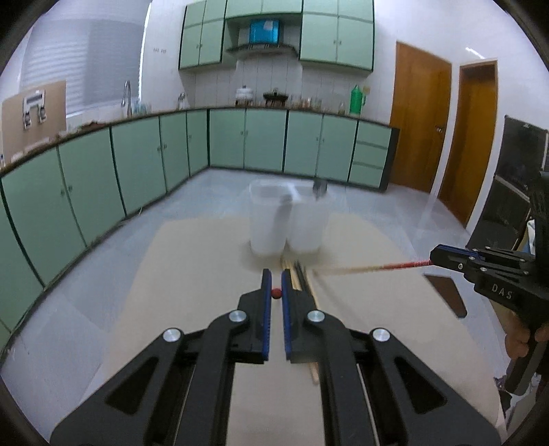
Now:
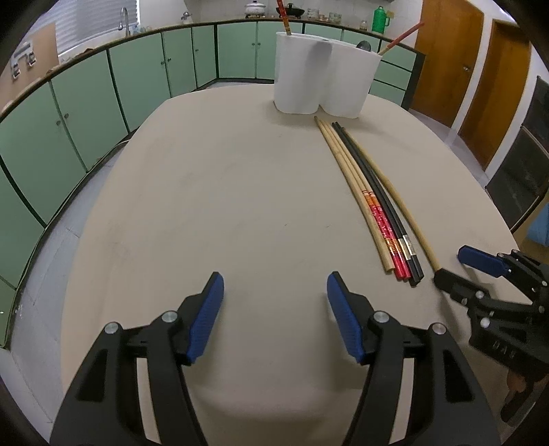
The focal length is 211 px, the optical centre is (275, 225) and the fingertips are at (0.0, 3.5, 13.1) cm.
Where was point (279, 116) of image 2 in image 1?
[251, 260]
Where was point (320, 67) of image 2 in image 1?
[284, 221]
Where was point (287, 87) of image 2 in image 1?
[260, 236]
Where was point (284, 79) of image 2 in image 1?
[258, 230]
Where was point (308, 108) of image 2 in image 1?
[277, 248]
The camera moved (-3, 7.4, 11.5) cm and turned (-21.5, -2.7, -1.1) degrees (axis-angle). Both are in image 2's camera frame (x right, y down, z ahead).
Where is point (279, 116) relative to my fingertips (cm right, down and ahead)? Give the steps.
In image 1: (251, 260)
Lens distortion: too large to triangulate
Depth ~ 27.6 cm
Right of the camera ~ 0.6 cm
Down from the camera ~ -15.6 cm
Offset = (right, down, depth) - fingertips = (0.6, -15.6, 27.6) - (0.0, 3.5, 13.1) = (0.6, -19.1, 14.5) cm
Would the fingertips close on that exact spot? no
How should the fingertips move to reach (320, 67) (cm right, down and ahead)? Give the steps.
In image 1: (284, 221)
Lens distortion: too large to triangulate
Depth ~ 22.1 cm
Right of the camera ~ 6.2 cm
Down from the camera ~ -21.2 cm
Offset = (right, down, depth) - fingertips = (6.2, -21.2, 22.1) - (0.0, 3.5, 13.1) = (6.2, -24.7, 9.0) cm
Would the fingertips close on that exact spot? no
